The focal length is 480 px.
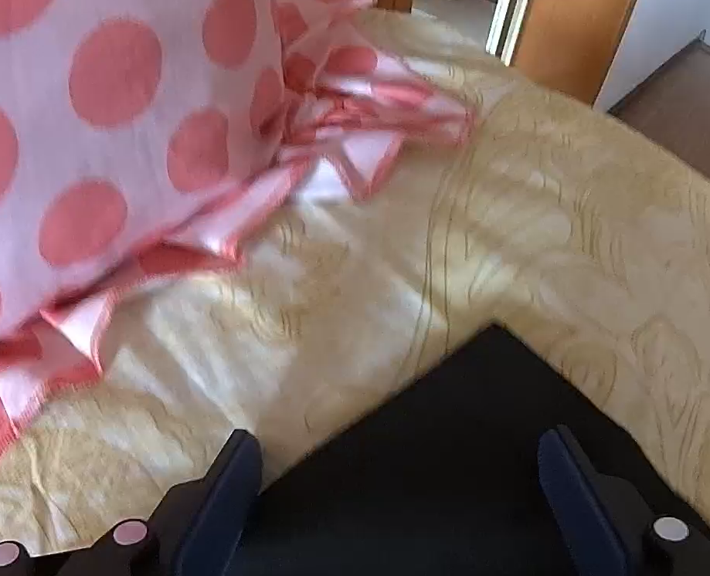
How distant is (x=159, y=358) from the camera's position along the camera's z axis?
132 millimetres

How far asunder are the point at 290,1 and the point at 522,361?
164 mm

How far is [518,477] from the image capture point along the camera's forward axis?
0.359ft

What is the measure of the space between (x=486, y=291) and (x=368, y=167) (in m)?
0.061

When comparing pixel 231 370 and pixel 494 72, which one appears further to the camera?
pixel 494 72

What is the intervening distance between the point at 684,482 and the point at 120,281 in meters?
0.188

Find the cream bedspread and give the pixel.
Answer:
(596, 242)

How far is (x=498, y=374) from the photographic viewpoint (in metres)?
0.132

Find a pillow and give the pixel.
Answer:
(0, 81)

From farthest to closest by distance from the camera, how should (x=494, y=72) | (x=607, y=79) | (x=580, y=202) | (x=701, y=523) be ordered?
(x=607, y=79)
(x=494, y=72)
(x=580, y=202)
(x=701, y=523)

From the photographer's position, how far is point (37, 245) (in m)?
0.118

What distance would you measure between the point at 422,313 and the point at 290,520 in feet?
0.236

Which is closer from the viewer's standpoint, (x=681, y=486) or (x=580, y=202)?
(x=681, y=486)

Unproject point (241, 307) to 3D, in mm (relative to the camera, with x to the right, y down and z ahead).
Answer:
(-34, 6, 142)

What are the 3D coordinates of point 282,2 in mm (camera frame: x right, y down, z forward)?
(-31, -114, 166)

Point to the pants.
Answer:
(480,397)

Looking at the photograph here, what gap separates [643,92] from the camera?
1739mm

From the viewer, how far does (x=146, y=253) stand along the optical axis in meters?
0.147

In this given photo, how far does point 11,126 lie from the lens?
9.3 cm

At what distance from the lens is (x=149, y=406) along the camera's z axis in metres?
0.124
